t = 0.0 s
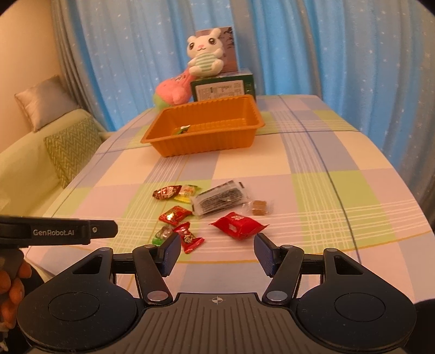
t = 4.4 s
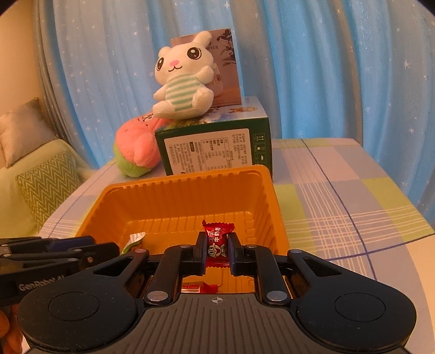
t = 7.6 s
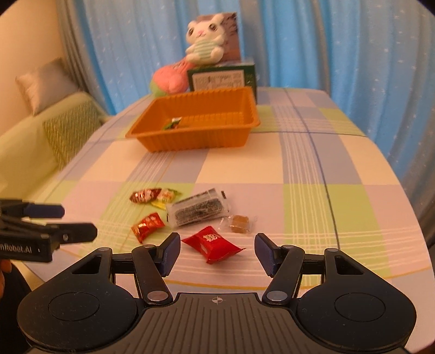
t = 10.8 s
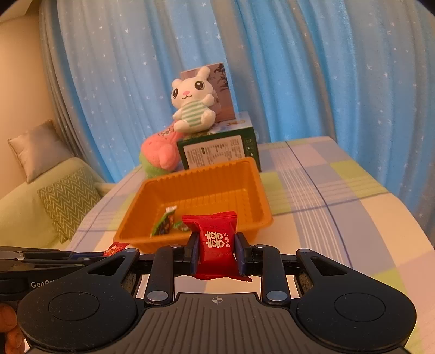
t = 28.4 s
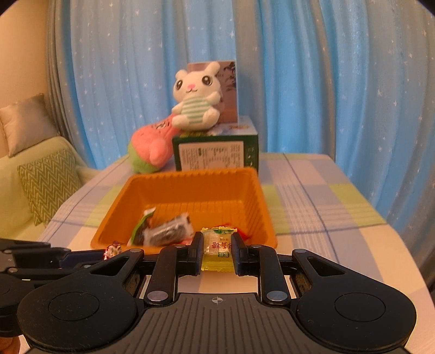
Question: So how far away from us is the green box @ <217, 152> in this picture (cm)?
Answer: 46.8 cm

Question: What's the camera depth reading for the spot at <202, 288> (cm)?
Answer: 26.4 cm

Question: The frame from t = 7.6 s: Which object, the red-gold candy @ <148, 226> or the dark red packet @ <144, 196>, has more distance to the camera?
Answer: the dark red packet

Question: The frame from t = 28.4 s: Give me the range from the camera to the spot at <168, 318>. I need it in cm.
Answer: 4.7 cm

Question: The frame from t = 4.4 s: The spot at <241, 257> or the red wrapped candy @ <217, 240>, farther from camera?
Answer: the red wrapped candy @ <217, 240>

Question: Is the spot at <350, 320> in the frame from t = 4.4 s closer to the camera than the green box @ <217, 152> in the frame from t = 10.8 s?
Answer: yes

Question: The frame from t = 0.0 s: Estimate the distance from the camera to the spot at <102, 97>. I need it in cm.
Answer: 126.0 cm

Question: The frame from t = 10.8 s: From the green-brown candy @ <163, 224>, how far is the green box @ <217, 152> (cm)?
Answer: 23.1 cm

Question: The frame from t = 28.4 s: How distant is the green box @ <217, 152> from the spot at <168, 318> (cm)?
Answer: 43.8 cm

